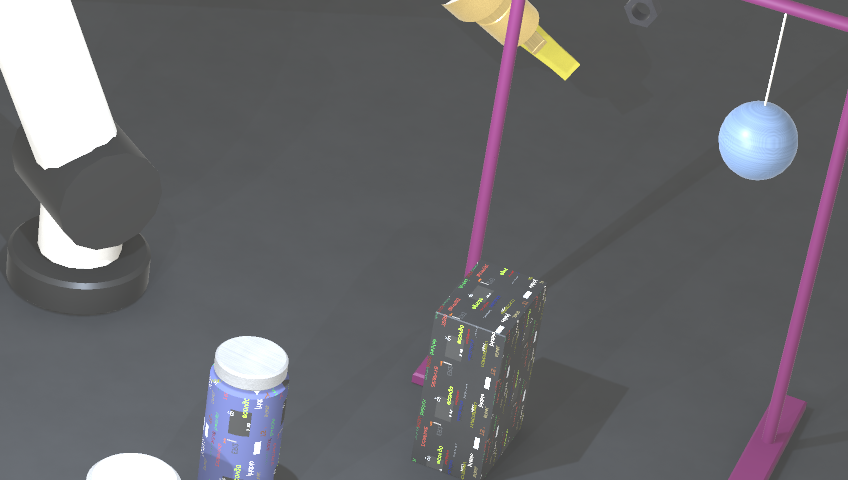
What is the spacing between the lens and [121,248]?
102.07 inches

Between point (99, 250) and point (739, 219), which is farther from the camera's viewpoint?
point (739, 219)

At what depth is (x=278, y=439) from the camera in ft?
7.561

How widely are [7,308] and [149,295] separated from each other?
133 mm

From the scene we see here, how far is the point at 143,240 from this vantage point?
2613mm

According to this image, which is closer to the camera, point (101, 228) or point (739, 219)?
point (101, 228)

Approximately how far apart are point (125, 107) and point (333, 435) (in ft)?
1.869

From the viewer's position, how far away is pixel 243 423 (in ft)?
7.455

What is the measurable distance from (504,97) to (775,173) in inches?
9.79

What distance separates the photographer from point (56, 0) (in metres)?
2.392

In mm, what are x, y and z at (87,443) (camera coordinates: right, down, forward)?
(-285, 172, 2399)

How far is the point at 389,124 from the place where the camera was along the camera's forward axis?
292.6cm

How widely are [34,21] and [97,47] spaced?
594 millimetres

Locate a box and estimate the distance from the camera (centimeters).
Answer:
(478, 371), 236.9 centimeters

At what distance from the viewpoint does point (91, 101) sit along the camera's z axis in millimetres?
2466

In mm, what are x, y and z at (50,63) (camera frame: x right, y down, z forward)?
(-319, -151, 2418)

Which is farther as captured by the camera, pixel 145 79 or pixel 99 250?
pixel 145 79

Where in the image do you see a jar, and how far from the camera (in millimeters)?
[244, 411], 2266 millimeters

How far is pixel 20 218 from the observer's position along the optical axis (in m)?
2.680
